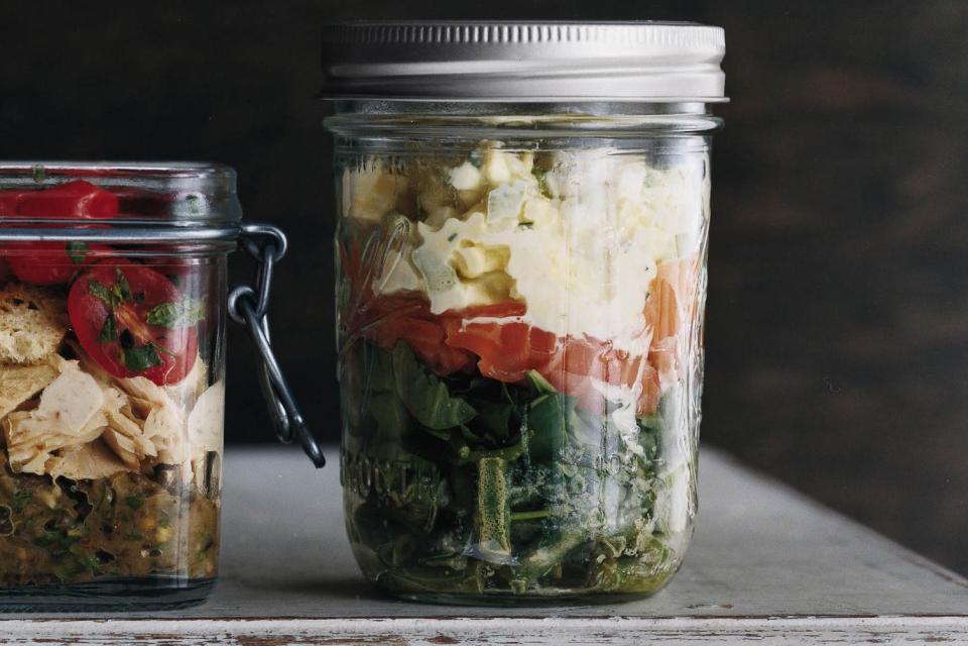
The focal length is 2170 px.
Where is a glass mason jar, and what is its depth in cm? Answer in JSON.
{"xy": [521, 302], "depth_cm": 48.5}
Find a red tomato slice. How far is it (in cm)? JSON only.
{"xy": [128, 324], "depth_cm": 48.1}
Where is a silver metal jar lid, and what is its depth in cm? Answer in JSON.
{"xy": [522, 61], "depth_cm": 47.8}
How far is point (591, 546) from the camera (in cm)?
49.5
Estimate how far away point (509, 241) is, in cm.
48.3
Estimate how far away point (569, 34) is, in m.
0.479
